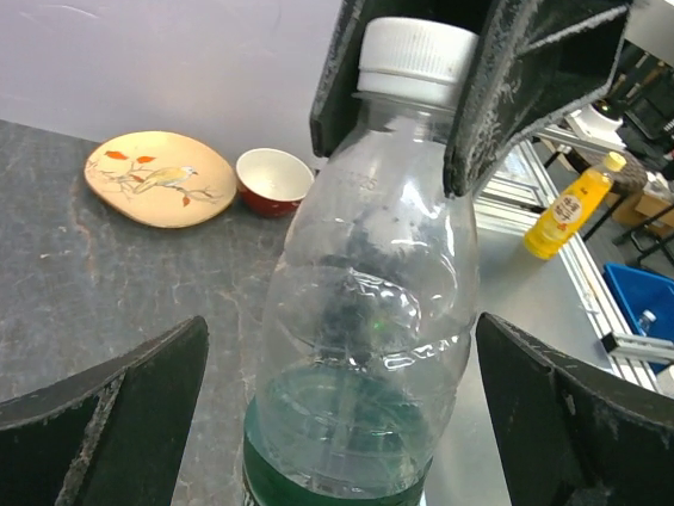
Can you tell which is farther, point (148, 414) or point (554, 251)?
point (554, 251)

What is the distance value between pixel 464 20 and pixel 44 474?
0.565 ft

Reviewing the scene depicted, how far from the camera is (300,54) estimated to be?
0.69 m

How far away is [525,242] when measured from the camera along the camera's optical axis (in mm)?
889

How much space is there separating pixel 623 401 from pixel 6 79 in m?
0.85

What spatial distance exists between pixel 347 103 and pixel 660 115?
177.13 inches

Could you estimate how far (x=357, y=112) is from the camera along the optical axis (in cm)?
12.9

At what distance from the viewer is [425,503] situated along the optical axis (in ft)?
1.63

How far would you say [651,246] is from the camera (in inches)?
104.53

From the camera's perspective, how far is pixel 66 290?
0.53m

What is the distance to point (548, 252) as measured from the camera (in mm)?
859

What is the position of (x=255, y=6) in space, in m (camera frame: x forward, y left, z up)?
(0.635, 0.109, 0.332)

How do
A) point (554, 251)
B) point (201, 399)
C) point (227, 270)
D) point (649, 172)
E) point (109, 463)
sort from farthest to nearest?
1. point (649, 172)
2. point (554, 251)
3. point (227, 270)
4. point (201, 399)
5. point (109, 463)

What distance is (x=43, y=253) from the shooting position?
55.4 cm

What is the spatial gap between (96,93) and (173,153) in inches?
5.53

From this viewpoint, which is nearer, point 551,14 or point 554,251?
point 551,14

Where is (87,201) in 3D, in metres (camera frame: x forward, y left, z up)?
(0.628, 0.333, 0.069)

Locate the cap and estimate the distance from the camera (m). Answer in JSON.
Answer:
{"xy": [415, 57], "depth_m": 0.108}
